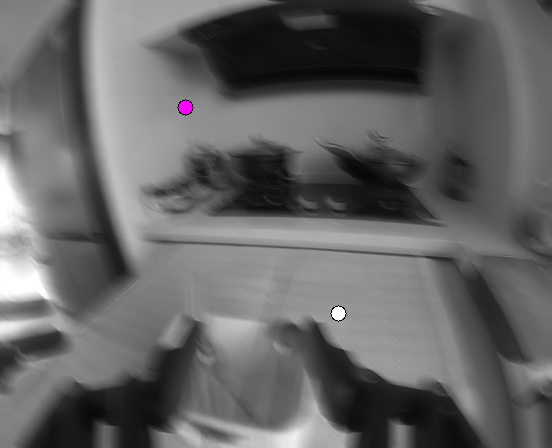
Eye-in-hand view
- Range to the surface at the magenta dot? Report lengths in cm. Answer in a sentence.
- It's about 108.5 cm away.
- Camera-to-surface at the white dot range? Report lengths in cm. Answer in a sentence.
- The depth is 44.3 cm.
